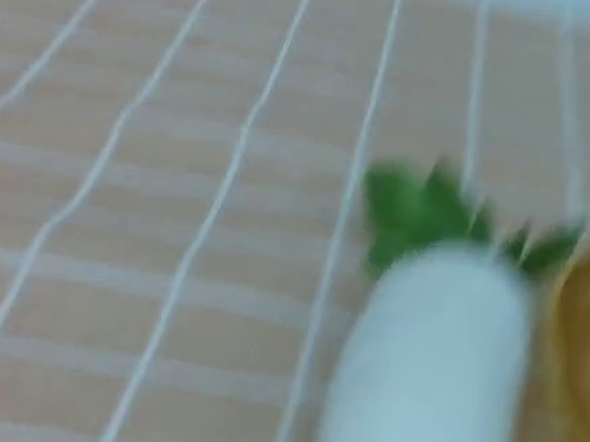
point <364, 240> compared to point <581, 388>, nearer: Point <581, 388>.
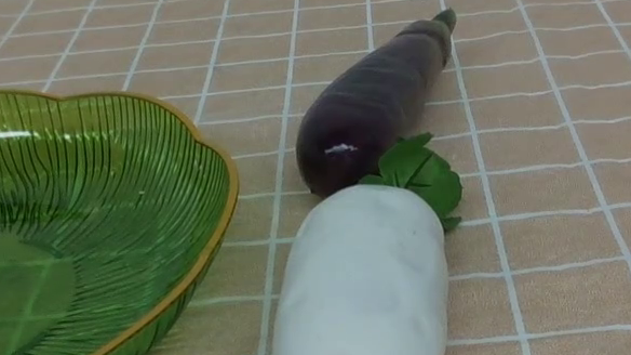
point <603, 305> compared to point <573, 153>, nearer: Point <603, 305>.
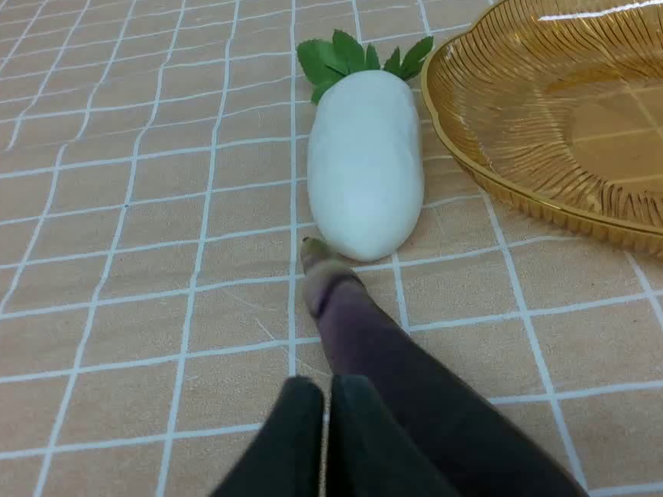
point <264, 218> compared to point <397, 208>, nearer: Point <397, 208>.
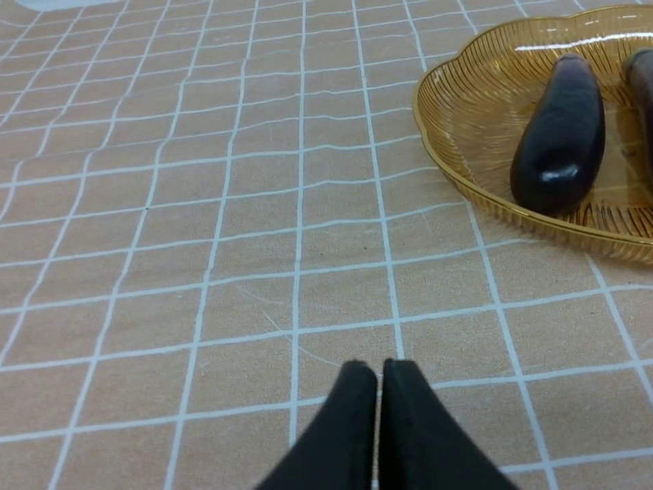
point <573, 146> compared to point <22, 231>, nearer: Point <573, 146>.
